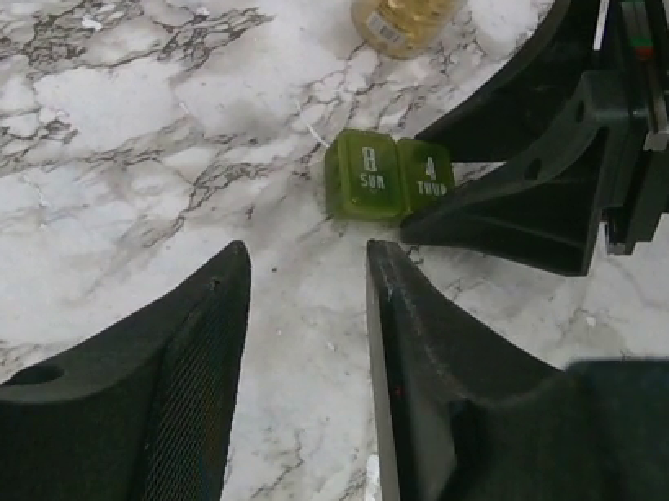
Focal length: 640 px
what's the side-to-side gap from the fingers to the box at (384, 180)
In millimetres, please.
28mm to the right

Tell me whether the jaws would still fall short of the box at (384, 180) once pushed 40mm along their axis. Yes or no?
yes

